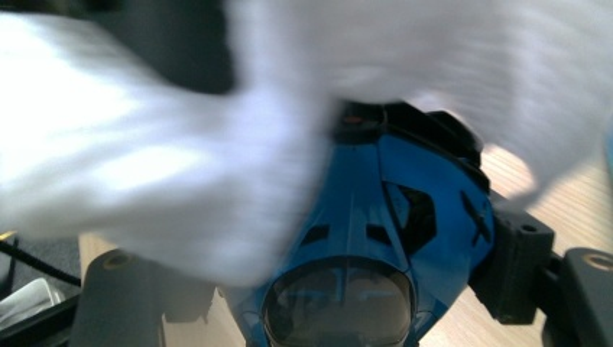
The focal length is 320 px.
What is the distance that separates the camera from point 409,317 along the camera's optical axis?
7.0 cm

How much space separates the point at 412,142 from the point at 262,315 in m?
0.050

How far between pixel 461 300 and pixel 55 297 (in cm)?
118.5

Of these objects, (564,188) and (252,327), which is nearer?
(252,327)

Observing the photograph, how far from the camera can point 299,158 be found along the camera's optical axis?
6.1 centimetres

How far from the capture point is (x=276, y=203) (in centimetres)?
6.3

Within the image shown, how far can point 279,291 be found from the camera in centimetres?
6.8

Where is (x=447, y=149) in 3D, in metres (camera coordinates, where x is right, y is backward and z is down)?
(0.029, -0.065, -0.005)

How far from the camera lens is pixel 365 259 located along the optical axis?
0.066 m

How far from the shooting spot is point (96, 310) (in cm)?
5.0

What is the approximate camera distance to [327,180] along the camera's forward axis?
6.1cm

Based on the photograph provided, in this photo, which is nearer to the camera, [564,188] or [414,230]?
[414,230]

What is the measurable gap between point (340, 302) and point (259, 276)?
0.060 ft

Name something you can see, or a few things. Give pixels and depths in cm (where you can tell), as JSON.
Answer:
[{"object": "blurred wipe", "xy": [181, 145]}, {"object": "blue toy", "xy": [389, 210], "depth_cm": 6.3}]

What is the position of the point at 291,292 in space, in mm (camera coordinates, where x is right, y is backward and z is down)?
(-3, -68, 26)

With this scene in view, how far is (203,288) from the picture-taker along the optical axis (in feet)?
0.235

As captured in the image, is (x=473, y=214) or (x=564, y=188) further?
(x=564, y=188)
